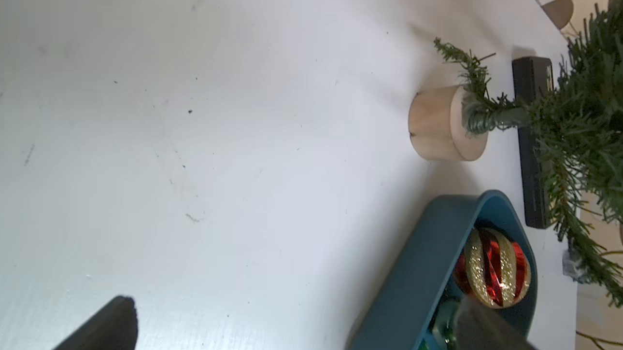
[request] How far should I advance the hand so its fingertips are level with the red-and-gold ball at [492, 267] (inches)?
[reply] About 7.3 in.
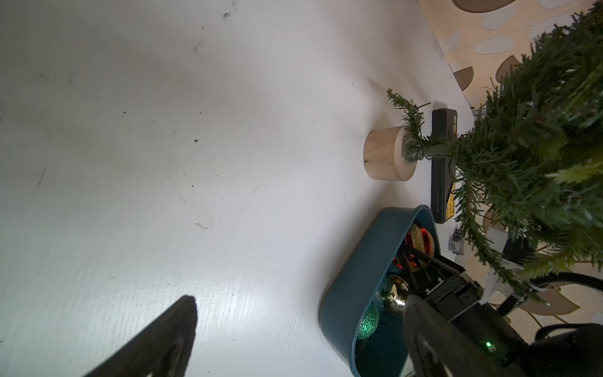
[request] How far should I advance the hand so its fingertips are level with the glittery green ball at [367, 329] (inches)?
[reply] About 4.0 in.
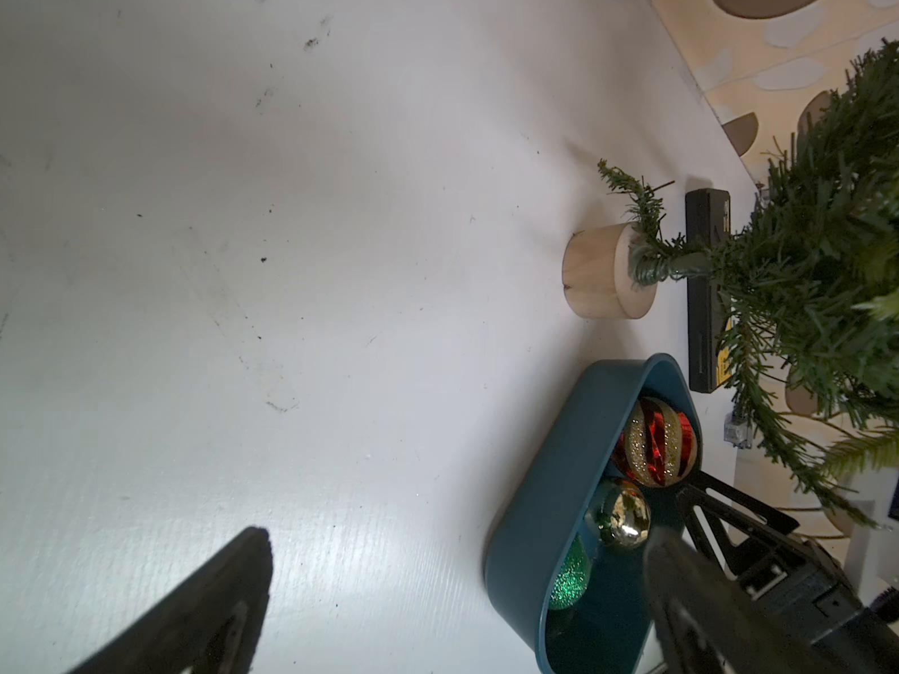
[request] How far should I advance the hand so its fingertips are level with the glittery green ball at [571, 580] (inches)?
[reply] About 4.2 in.
